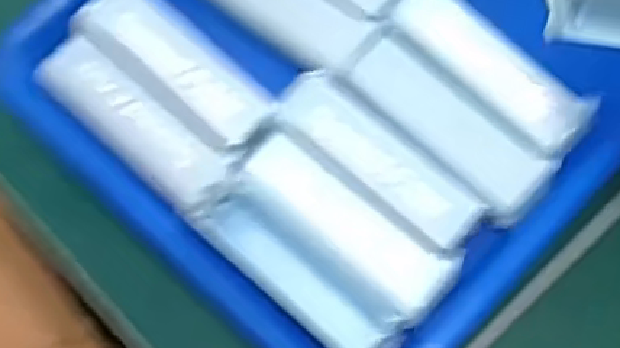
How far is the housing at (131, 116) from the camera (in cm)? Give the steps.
Edges: (49, 55), (215, 196)
Actual span ≈ 9.7 cm
Span in the image = √((215 - 49)² + (196 - 55)²) = 218 px
Focal length ≈ 910 px
Depth = focal length · actual span / span in the image = 910 · 9.7 / 218 = 40.5 cm
